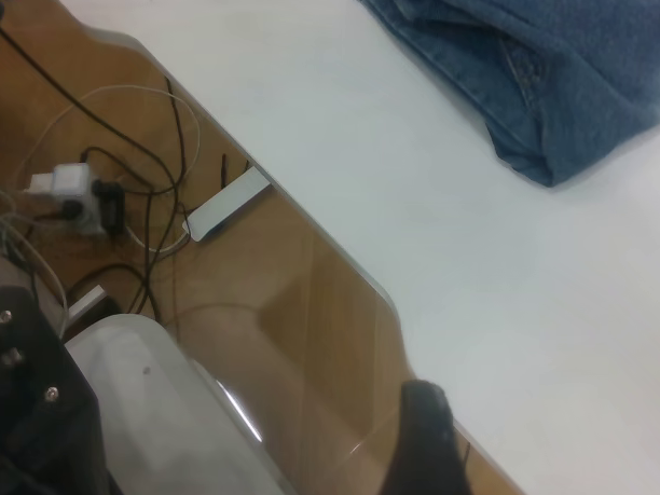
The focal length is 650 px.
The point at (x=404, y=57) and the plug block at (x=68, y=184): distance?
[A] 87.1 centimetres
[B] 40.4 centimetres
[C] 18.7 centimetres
[A]
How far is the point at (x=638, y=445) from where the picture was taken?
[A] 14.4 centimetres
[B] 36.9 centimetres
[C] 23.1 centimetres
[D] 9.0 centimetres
[B]
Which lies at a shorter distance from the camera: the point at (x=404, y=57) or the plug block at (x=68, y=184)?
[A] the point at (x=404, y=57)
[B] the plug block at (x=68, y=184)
[A]
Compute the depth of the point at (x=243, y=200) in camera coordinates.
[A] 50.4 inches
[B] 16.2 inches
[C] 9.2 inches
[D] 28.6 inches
[A]
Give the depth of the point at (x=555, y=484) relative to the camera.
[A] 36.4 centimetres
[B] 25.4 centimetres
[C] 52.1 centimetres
[A]
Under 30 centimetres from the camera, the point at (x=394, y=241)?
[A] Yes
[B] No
[B]
